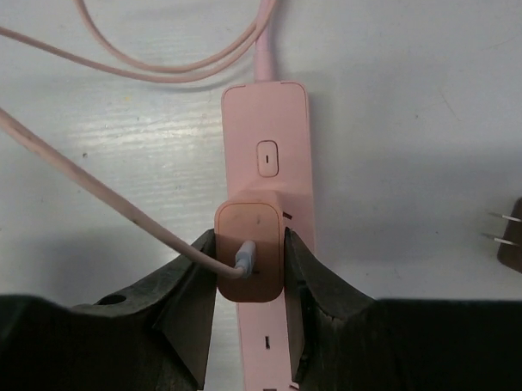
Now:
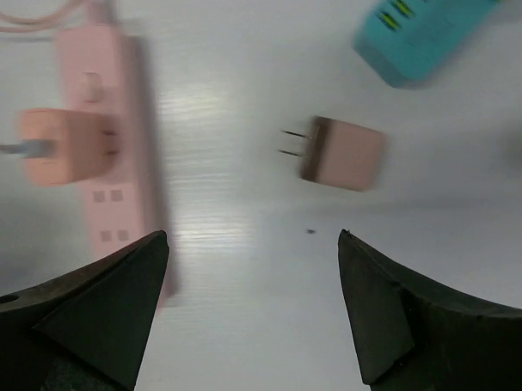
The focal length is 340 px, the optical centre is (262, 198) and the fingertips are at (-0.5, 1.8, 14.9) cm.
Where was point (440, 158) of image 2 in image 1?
out of view
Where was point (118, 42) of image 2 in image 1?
[305, 104]
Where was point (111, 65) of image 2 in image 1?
[295, 132]
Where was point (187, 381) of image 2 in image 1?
out of view
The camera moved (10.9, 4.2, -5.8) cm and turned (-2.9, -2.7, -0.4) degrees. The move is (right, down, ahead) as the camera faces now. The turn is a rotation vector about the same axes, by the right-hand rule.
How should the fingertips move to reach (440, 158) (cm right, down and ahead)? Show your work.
In image 1: out of view, so can't triangulate
Depth by eye ~ 23.1 cm
Right of the camera = (x - centre x) * depth / focal length = (440 - 262) * 23.1 / 340 = 12.1 cm
Down from the camera = (y - centre y) * depth / focal length = (158 - 198) * 23.1 / 340 = -2.7 cm
From the fingertips = (right, down, depth) - fingertips = (12.1, -2.7, 23.1) - (-0.5, 1.8, 14.9) = (12.6, -4.5, 8.2) cm
Between the fingers? no
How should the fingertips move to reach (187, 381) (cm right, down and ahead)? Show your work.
In image 1: out of view, so can't triangulate
Depth by eye ~ 28.5 cm
Right of the camera ~ -6.4 cm
Down from the camera ~ 15.6 cm
From the fingertips = (right, down, depth) - fingertips = (-6.4, 15.6, 28.5) - (-0.5, 1.8, 14.9) = (-5.9, 13.8, 13.6) cm
Between the fingers? no
